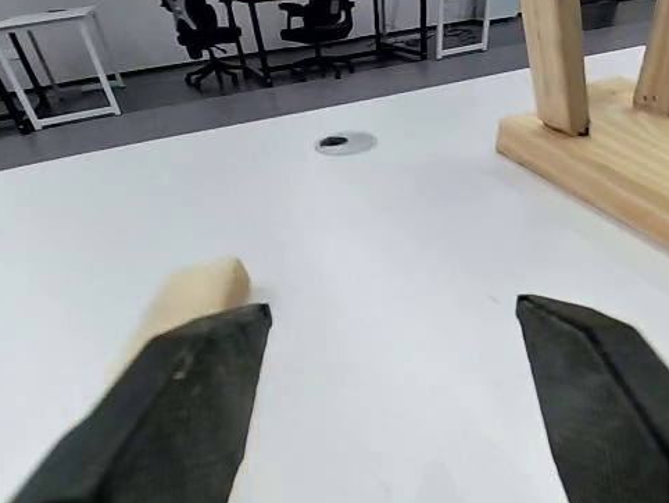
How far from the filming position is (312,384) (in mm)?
176

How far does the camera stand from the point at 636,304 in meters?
0.19

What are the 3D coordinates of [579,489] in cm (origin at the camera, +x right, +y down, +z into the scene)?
(4.1, 4.0, 6.4)

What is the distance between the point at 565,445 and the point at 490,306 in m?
0.14

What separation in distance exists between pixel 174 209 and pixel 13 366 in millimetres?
164

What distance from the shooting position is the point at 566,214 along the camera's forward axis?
27.8cm

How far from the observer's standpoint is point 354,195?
1.103 feet

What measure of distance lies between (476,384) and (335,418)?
0.197 ft

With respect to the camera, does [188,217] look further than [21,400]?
Yes

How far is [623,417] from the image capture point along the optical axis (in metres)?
0.05

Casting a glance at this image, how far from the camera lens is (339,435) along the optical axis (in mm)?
153

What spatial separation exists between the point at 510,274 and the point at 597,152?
0.392ft

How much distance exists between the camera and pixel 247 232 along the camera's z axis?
0.988 feet

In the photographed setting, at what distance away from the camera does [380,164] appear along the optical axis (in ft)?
1.26

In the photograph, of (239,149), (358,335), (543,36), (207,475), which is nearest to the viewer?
(207,475)

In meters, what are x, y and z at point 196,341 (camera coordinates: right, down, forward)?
(-0.023, 0.015, 0.071)

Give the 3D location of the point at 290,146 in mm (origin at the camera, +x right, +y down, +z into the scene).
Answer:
(-43, -104, 442)

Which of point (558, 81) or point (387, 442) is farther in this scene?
point (558, 81)

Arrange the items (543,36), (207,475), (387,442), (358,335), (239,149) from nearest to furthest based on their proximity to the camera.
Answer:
(207,475) < (387,442) < (358,335) < (543,36) < (239,149)

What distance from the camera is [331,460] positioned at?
145mm

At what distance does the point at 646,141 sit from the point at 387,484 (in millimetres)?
289

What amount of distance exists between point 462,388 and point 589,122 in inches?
9.24
